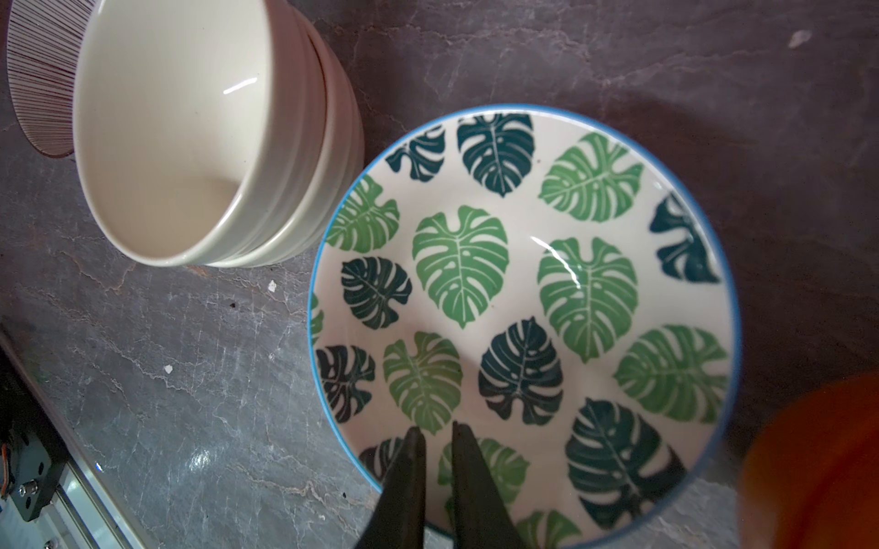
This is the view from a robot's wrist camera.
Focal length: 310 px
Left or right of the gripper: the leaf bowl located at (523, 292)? Right.
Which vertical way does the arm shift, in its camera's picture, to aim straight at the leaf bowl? Up.
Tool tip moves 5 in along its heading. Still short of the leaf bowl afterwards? No.
